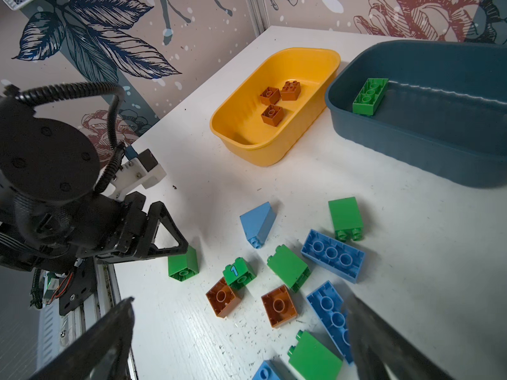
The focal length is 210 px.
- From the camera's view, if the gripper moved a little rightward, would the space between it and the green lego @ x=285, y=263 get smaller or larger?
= smaller
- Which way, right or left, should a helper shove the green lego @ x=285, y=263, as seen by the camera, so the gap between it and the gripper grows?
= right
